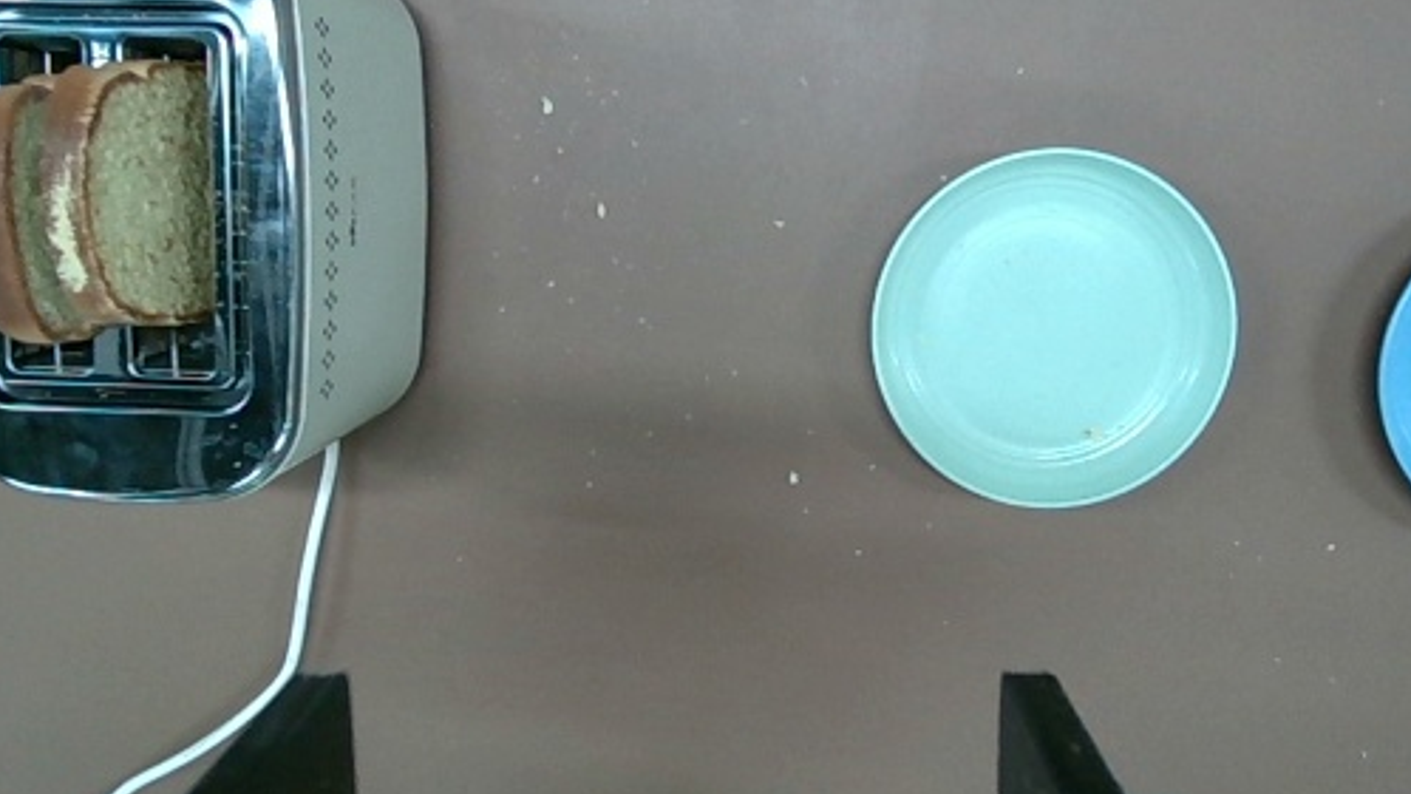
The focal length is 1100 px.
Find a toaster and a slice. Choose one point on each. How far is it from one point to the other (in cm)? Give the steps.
Toaster: pixel (194, 409), depth ≈ 45.5 cm
Slice: pixel (131, 239), depth ≈ 42.7 cm
Difference in the image plane ≈ 7.1 cm
Depth difference = 45.5 − 42.7 = 2.8 cm
Distance = √(difference in the image plane² + depth difference²) = √(7.1² + 2.8²) = 7.6 cm
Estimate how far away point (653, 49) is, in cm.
61.3
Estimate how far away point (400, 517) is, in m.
0.645
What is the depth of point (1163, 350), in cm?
61.3
